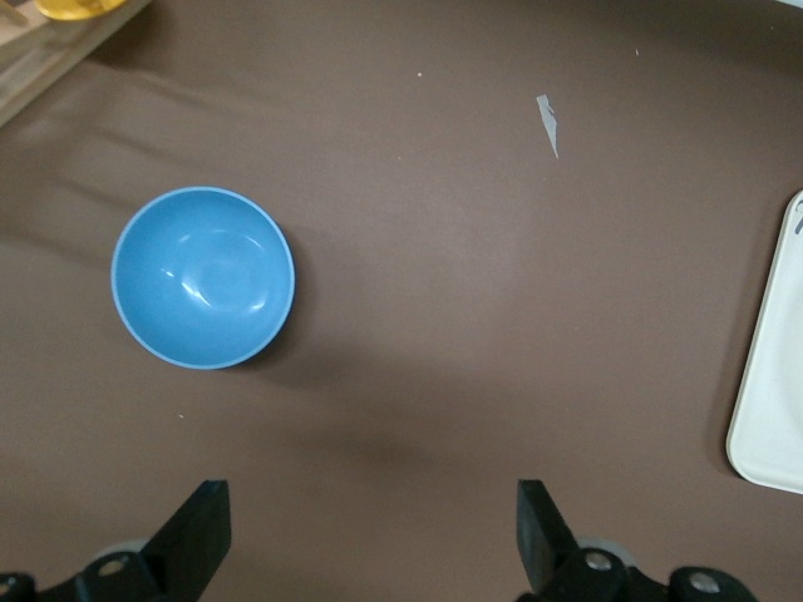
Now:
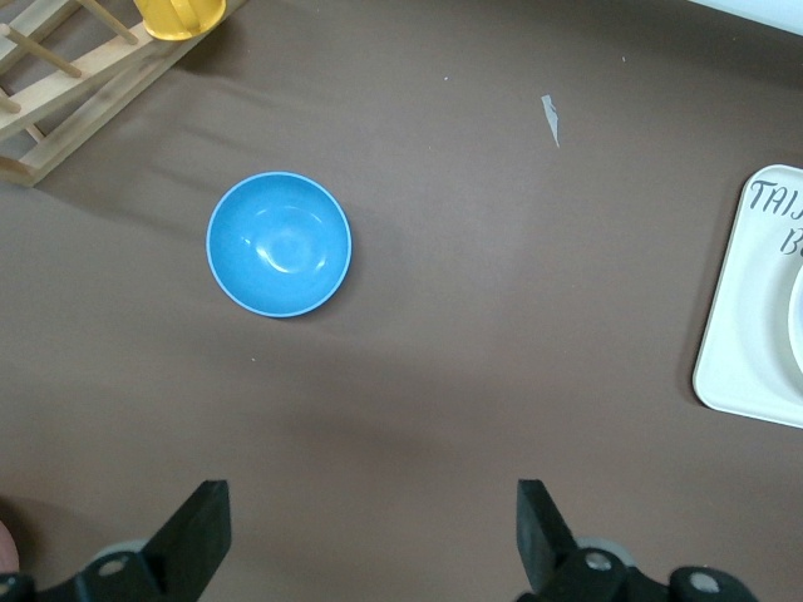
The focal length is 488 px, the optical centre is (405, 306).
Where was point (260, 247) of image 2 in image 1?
[188, 281]
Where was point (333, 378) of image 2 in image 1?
[279, 439]
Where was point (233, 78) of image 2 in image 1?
[160, 73]
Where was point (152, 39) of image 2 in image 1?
[47, 20]
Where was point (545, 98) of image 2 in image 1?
[540, 99]
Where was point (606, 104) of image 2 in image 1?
[616, 106]
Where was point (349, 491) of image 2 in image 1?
[299, 578]
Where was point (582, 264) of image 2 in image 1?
[587, 301]
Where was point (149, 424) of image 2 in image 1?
[53, 495]
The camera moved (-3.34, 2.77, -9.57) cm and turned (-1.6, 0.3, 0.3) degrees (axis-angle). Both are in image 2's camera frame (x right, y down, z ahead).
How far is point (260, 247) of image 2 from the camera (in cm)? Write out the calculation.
Match in image 1: (188, 281)
Lens distortion: small
Corrected for the turn = (188, 281) rotated by (1.6, -0.3, -0.3) degrees = (184, 268)
Disparity in x = 184 - 260 = -76 px
Pixels from centre = 184 - 405 = -221 px
Depth = (focal length * move right - pixels from centre * move ahead) / disparity = (488 * (-3.34) - (-221) * (-9.57)) / (-76) = (-1629.92 - 2114.97) / (-76) = -3744.89 / (-76) = 49.3 cm
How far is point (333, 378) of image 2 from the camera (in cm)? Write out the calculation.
Match in image 1: (279, 439)
Lens distortion: small
Corrected for the turn = (279, 439) rotated by (1.6, -0.3, -0.3) degrees = (278, 425)
Disparity in x = 278 - 333 = -55 px
Pixels from centre = 278 - 405 = -127 px
Depth = (focal length * move right - pixels from centre * move ahead) / disparity = (488 * (-3.34) - (-127) * (-9.57)) / (-55) = (-1629.92 - 1215.39) / (-55) = -2845.31 / (-55) = 51.7 cm
